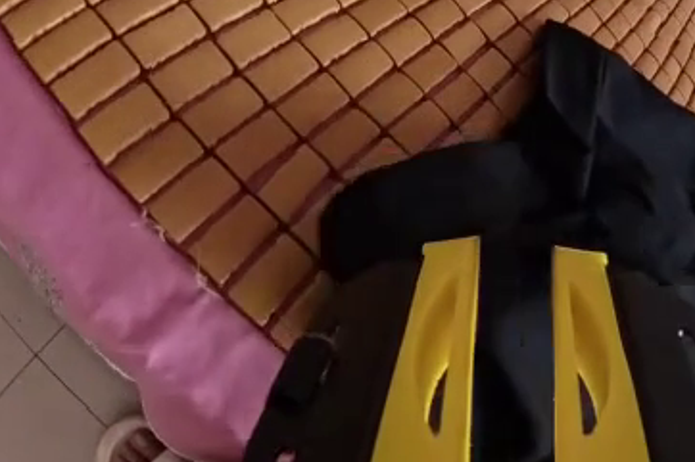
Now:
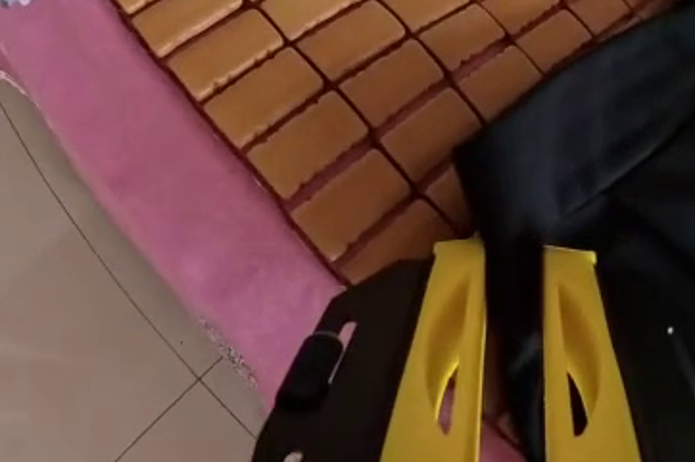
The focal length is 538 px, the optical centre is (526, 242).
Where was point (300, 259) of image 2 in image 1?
[84, 166]
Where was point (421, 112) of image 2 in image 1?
[185, 59]
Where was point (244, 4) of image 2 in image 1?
out of view
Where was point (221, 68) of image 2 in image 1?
[40, 26]
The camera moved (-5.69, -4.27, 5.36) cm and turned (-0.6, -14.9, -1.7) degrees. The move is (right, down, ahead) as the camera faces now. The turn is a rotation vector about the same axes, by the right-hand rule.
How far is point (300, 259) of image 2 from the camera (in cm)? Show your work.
Same point in image 1: (84, 166)
Lens distortion: too large to triangulate
Estimated depth ~ 15.9 cm
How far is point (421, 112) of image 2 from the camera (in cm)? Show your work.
Same point in image 1: (185, 59)
Lens distortion: too large to triangulate
Estimated depth ~ 18.7 cm
